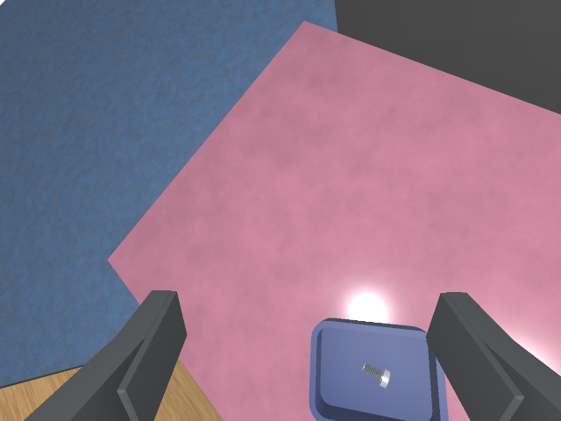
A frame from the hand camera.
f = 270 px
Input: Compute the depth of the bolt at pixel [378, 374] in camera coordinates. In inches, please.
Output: 12.3 inches
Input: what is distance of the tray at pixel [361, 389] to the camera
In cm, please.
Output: 32.4 centimetres
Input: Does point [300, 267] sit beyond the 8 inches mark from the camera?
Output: Yep
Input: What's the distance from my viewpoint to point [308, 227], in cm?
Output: 40.3 centimetres
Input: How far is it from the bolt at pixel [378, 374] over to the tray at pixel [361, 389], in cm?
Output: 3.2 centimetres
